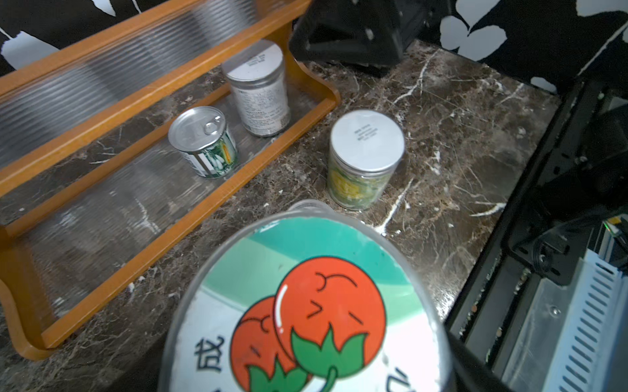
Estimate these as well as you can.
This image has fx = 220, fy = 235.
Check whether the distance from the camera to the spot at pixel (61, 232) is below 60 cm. Yes.
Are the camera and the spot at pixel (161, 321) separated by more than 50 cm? No.
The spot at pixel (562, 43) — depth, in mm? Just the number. 418
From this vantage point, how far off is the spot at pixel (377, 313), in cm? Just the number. 6.3
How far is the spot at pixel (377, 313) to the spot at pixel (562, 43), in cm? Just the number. 64.5
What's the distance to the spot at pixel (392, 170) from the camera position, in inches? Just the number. 9.8
